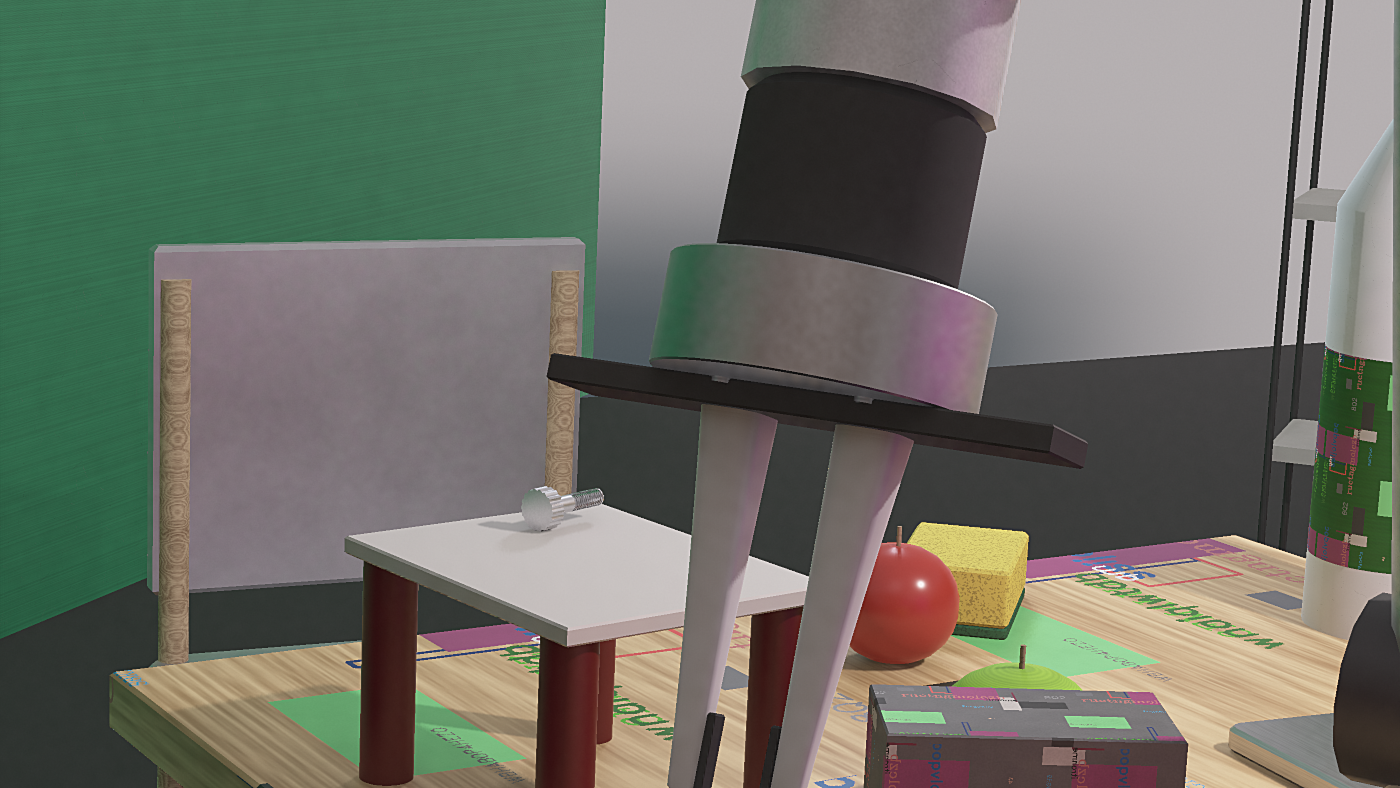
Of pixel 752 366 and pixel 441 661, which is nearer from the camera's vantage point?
pixel 752 366

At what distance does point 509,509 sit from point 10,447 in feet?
5.646

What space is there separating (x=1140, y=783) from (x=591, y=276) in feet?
17.097

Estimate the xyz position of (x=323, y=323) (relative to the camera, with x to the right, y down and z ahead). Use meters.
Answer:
(-0.352, -0.066, 2.568)

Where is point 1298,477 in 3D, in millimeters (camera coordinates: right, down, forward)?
(1251, 174, 5747)

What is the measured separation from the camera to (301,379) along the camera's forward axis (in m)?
2.570

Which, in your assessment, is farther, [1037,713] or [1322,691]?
[1322,691]

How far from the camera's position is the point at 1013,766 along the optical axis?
1059 millimetres

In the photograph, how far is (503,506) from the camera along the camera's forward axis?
2.679 meters

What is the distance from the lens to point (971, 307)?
0.573 meters

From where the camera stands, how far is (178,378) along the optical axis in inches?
98.74

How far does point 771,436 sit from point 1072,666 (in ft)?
2.801

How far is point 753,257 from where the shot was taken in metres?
0.564

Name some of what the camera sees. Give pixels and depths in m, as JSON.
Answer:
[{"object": "bolt", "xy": [553, 506], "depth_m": 1.207}]

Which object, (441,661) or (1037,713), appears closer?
(1037,713)

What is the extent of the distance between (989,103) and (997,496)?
4.901 m

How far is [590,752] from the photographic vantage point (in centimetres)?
109.0

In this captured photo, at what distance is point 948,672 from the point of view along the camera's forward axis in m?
1.402
